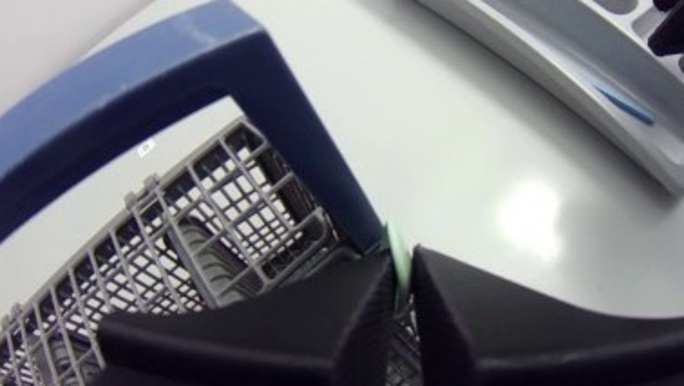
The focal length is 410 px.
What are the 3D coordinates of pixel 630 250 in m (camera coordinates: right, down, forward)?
(0.181, 0.042, 0.214)

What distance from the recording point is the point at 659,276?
20.0 cm

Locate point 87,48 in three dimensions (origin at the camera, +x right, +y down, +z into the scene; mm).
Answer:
(-375, -192, 483)

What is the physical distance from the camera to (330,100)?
32.6 centimetres

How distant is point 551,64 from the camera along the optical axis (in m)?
0.243

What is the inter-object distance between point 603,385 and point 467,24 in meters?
0.334

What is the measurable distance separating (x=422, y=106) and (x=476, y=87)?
4.7 cm

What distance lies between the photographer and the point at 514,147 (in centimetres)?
26.9

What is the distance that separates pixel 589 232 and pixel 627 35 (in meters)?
0.162

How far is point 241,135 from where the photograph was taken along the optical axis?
167 mm

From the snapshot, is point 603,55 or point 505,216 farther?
point 603,55

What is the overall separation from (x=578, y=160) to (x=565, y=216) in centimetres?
4.7

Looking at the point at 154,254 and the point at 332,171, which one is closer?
the point at 332,171

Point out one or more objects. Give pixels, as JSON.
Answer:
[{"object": "thin pale-green utensil", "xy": [389, 241]}]

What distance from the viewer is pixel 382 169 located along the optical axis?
28.4 centimetres

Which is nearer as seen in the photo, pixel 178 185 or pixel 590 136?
pixel 178 185

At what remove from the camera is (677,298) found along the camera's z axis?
0.621ft

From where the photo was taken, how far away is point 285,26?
1.284ft
